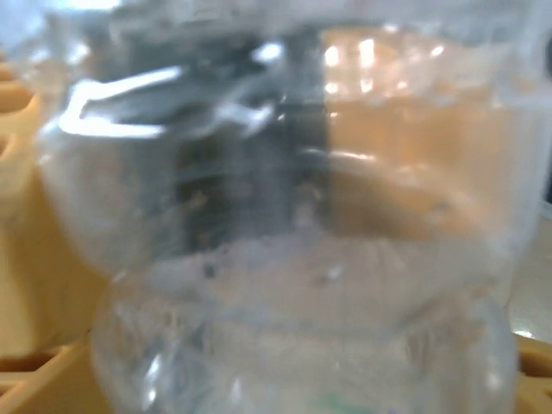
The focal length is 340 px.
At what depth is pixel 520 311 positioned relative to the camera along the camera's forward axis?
0.504 meters

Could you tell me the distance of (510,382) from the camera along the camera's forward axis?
0.192 ft

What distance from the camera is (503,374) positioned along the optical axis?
0.198 feet

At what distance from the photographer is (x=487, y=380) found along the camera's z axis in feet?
0.201

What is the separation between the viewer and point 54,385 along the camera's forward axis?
0.063 meters

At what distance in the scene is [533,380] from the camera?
61 mm

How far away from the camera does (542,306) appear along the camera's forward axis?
1.656 ft
